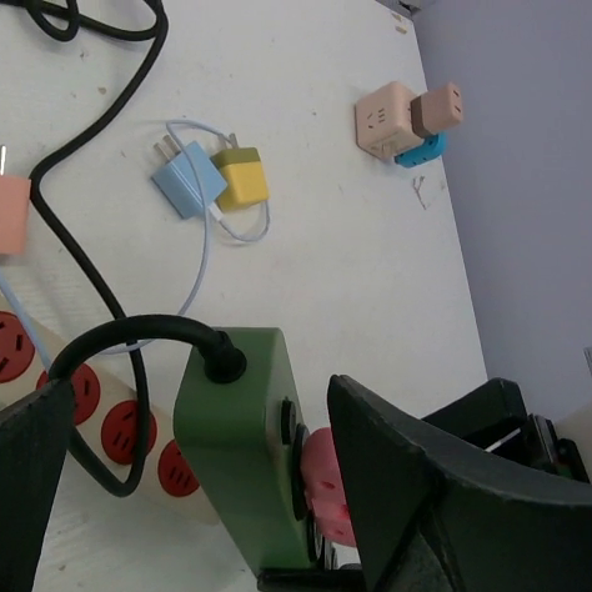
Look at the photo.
<question>How close are the fingertips to the green socket strip at (239, 431), distance-wise? Measure in centimetres.</question>
<answer>It's 1.9 cm.</answer>
